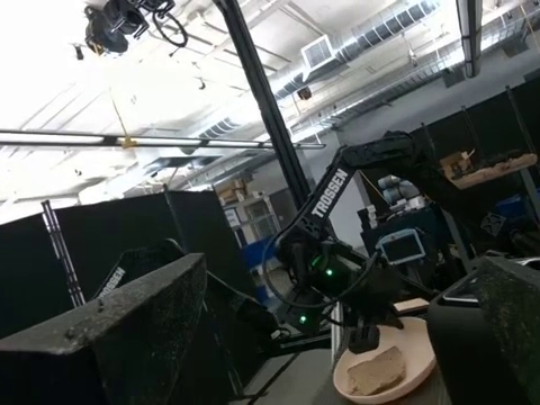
Q: Can you estimate how far point column 446, row 204 is from point column 528, row 65? Report lengths in m. Leave out the unit.
A: 4.29
Q: Please verify whether the lens is less than 1 meter from point column 510, row 140. (yes/no)
A: no
Q: Please compare point column 528, row 65 and point column 523, row 316 and say which is nearer to the camera.
A: point column 523, row 316
Q: What's the range from the camera to point column 5, row 317? Report lengths in m. Leave out the unit.
A: 1.79
Q: I'd like the distance from the camera to point column 128, row 347. Report lengths in m. Leave out the unit.
A: 0.07
